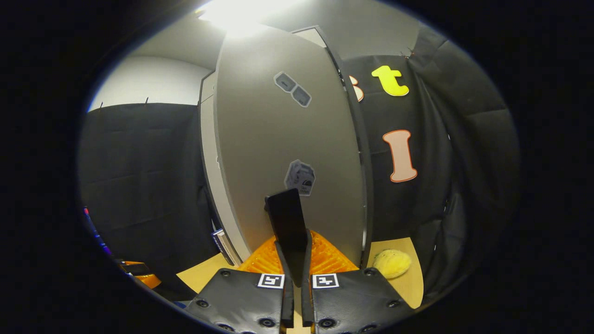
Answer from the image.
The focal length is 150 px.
Estimate the camera's range to the spot at pixel (212,215).
Approx. 1156 mm
Work out how far the spot at pixel (260,266) is from the camera's viewpoint.
Approx. 83 mm
Find the depth of the spot at pixel (190,242).
Approx. 919 mm
What's the camera's distance to the spot at pixel (371,119)?
Approx. 685 mm
